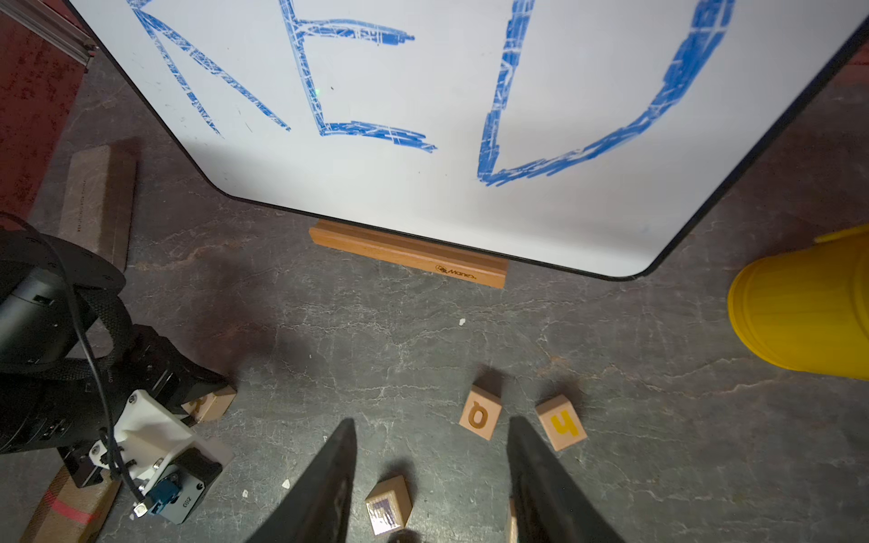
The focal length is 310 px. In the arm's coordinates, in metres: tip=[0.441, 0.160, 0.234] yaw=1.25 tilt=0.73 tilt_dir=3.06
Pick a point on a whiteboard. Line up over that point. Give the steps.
Whiteboard: at (541, 130)
Spot straight below the gripper: (475, 376)
Error right in the picture ≈ 0.051 m
Error up in the picture ≈ 0.138 m
Picture right, in the arm's axes = (cos(yaw), sin(yaw)) = (cos(1.25), sin(1.25)) = (0.315, 0.949)
Picture up, in the arm's axes = (-sin(yaw), cos(yaw)) = (-0.949, 0.315)
Move = error right × picture right + error up × picture up = 0.051 × (0.315, 0.949) + 0.138 × (-0.949, 0.315) = (-0.115, 0.092) m
Target = tip + move = (0.441, 0.160) + (-0.115, 0.092) = (0.326, 0.252) m
Length of the move = √((-0.115)² + 0.092²) = 0.147 m
Lined up before the move (within 0.02 m)? 0.147 ≥ 0.02, so no
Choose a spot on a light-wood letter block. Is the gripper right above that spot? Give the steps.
Light-wood letter block: at (556, 412)
Spot straight below the gripper: (475, 376)
Error right in the picture ≈ 0.070 m
Error up in the picture ≈ -0.023 m
Picture right, in the arm's axes = (cos(yaw), sin(yaw)) = (cos(1.25), sin(1.25)) = (0.315, 0.949)
Picture up, in the arm's axes = (-sin(yaw), cos(yaw)) = (-0.949, 0.315)
Move = error right × picture right + error up × picture up = 0.070 × (0.315, 0.949) + (-0.023) × (-0.949, 0.315) = (0.044, 0.059) m
Target = tip + move = (0.441, 0.160) + (0.044, 0.059) = (0.485, 0.219) m
Length of the move = √(0.044² + 0.059²) = 0.074 m
Lined up (within 0.02 m)? 0.074 ≥ 0.02, so no
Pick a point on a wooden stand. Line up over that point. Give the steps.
Wooden stand: at (472, 266)
Spot straight below the gripper: (475, 376)
Error right in the picture ≈ 0.004 m
Error up in the picture ≈ 0.089 m
Picture right, in the arm's axes = (cos(yaw), sin(yaw)) = (cos(1.25), sin(1.25)) = (0.315, 0.949)
Picture up, in the arm's axes = (-sin(yaw), cos(yaw)) = (-0.949, 0.315)
Move = error right × picture right + error up × picture up = 0.004 × (0.315, 0.949) + 0.089 × (-0.949, 0.315) = (-0.083, 0.032) m
Target = tip + move = (0.441, 0.160) + (-0.083, 0.032) = (0.358, 0.192) m
Length of the move = √((-0.083)² + 0.032²) = 0.089 m
Lined up before the move (within 0.02 m)? 0.089 ≥ 0.02, so no
